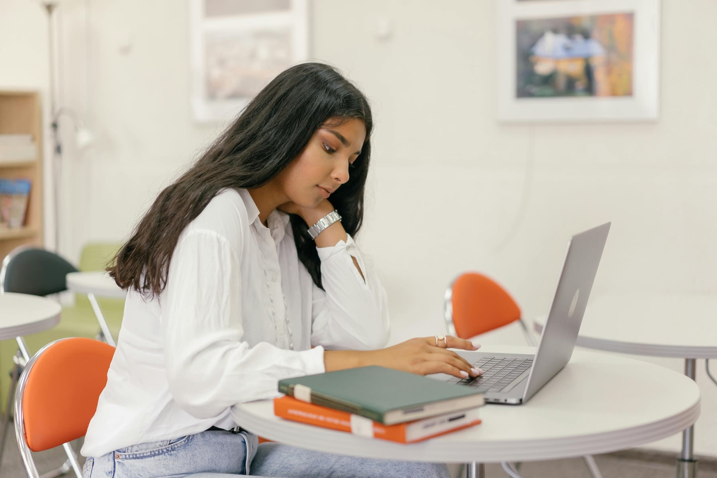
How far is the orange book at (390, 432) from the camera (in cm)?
102.1
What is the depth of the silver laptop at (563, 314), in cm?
126.3
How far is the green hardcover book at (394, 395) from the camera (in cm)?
102.8
